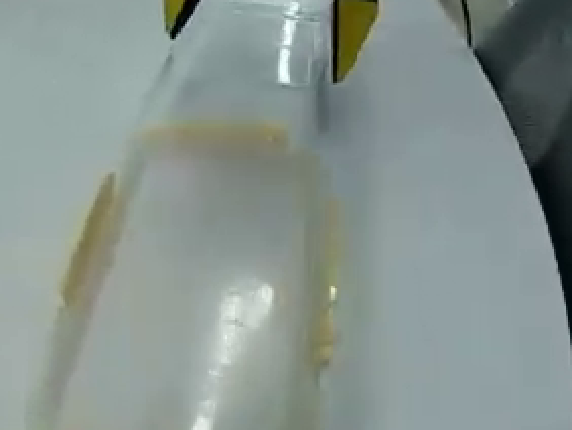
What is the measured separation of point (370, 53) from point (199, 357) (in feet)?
0.95

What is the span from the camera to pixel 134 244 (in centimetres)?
18.8

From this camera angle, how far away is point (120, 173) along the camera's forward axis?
0.21 metres

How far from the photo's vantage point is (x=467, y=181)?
261 millimetres

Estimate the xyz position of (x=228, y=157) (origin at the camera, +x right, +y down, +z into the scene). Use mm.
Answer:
(-30, -32, 233)

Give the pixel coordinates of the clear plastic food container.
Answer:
[203, 315]

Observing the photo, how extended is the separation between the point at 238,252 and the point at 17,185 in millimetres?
128

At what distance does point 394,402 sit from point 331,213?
0.10 m

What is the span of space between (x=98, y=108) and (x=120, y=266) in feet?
0.41

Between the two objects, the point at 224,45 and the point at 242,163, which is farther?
the point at 224,45

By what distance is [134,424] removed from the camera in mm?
138

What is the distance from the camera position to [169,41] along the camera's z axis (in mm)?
314

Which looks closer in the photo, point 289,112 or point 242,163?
point 242,163

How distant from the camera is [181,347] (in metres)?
0.16

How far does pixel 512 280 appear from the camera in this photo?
21.9cm

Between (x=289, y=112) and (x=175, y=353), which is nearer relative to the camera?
(x=175, y=353)

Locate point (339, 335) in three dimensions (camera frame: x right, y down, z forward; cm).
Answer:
(2.4, 5.0, 17.8)

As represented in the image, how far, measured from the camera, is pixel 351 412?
158 millimetres
